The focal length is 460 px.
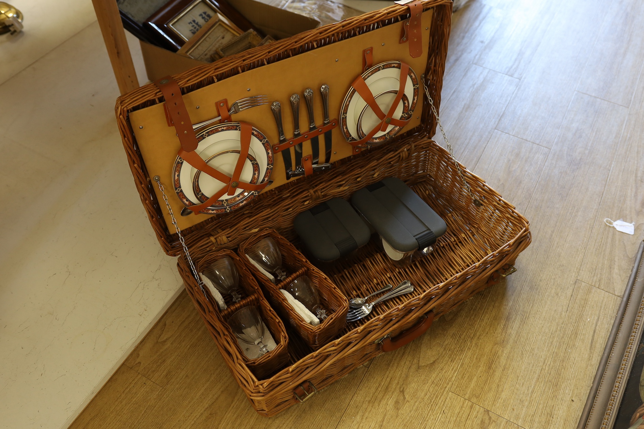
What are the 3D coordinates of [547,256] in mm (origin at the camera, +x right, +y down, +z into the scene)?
(671, 124, 1367)

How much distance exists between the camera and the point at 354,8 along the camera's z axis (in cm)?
187

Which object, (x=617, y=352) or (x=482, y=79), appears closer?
(x=617, y=352)

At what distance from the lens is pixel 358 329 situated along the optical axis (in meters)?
0.96

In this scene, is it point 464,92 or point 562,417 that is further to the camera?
point 464,92

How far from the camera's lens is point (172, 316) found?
124 cm

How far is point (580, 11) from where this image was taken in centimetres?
225

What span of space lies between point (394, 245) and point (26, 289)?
3.32 ft

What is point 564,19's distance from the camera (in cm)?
221

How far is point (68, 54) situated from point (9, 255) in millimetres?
1006

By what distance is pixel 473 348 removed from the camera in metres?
1.17

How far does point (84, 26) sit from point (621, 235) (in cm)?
230

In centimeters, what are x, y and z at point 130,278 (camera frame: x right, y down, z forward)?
(-54, 18, 130)

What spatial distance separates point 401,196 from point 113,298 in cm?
83

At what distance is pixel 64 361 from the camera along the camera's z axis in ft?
3.74

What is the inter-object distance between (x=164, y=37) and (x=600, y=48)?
1862mm

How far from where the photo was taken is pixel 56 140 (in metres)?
1.62

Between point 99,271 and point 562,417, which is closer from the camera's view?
point 562,417

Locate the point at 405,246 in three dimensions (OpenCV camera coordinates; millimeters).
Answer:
(208, 80, 1139)

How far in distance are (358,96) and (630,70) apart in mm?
1533

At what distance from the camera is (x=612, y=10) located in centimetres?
227

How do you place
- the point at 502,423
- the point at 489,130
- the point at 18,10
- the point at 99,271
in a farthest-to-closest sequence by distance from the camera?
the point at 18,10 → the point at 489,130 → the point at 99,271 → the point at 502,423

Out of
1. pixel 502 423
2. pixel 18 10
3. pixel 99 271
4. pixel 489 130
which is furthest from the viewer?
pixel 18 10
